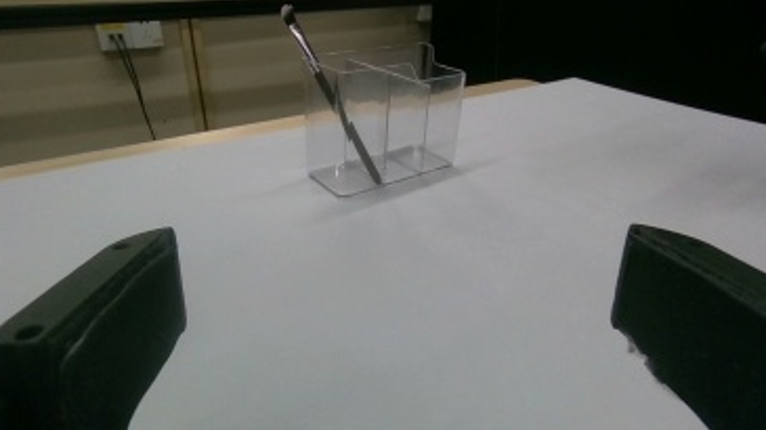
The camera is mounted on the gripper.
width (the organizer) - 13.0cm.
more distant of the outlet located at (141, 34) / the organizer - The outlet.
